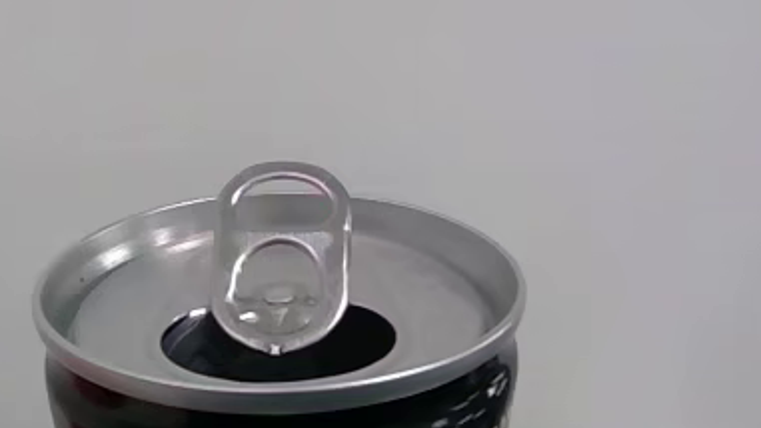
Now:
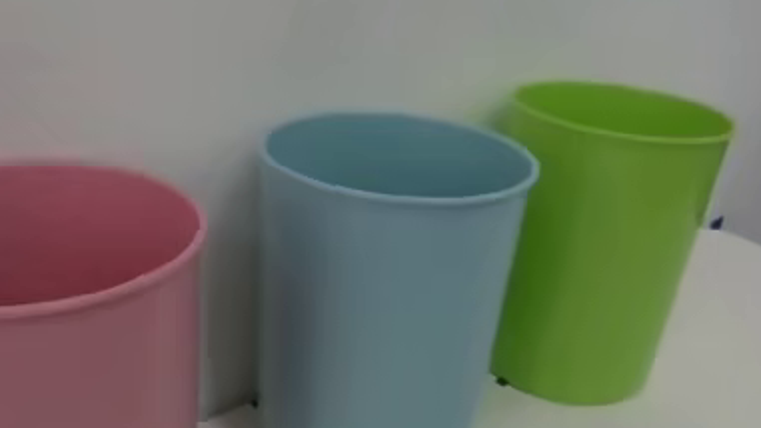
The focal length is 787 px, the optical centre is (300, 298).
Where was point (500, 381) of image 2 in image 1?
out of view
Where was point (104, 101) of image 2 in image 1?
out of view
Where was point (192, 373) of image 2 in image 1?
out of view
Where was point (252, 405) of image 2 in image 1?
out of view
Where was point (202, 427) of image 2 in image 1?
out of view
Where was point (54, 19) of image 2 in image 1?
out of view
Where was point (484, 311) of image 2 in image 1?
out of view
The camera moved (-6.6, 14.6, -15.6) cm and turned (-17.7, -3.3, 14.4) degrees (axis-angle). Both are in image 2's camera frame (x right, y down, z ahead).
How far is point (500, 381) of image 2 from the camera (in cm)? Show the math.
Match in image 1: out of view, so can't triangulate
Estimated depth ≈ 65.8 cm
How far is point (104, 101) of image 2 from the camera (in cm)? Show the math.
Match in image 1: out of view, so can't triangulate
Estimated depth ≈ 44.5 cm
